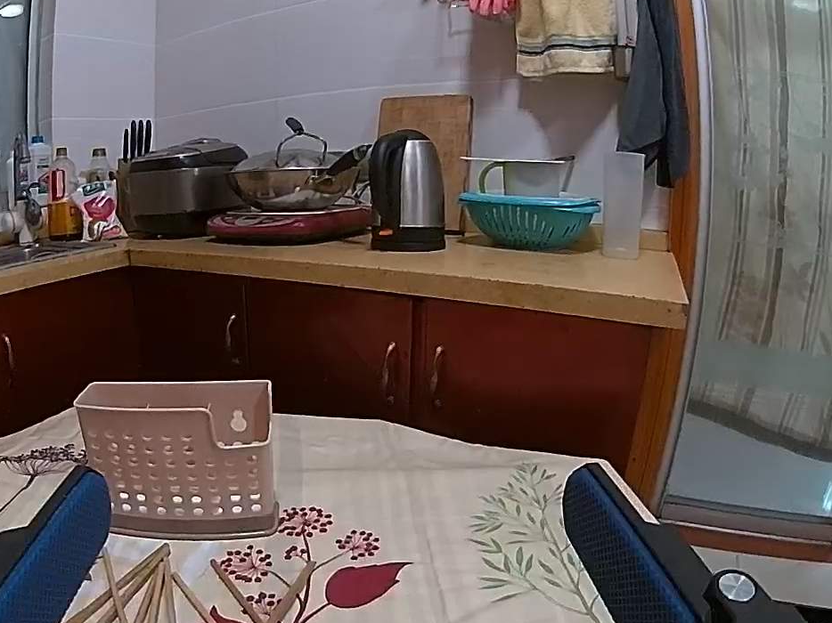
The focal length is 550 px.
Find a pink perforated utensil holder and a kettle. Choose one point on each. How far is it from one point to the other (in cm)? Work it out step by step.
Pink perforated utensil holder: pixel (182, 457), depth ≈ 47.8 cm
Kettle: pixel (404, 167), depth ≈ 98.7 cm
Difference across the image ≈ 48.3 cm
Depth difference = 98.7 - 47.8 = 50.9 cm
Total distance = sqrt(difference across the image^2 + depth difference^2) = sqrt(48.3^2 + 50.9^2) = 70.2 cm
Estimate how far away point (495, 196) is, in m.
1.020
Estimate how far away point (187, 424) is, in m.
0.469
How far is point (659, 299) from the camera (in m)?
0.655
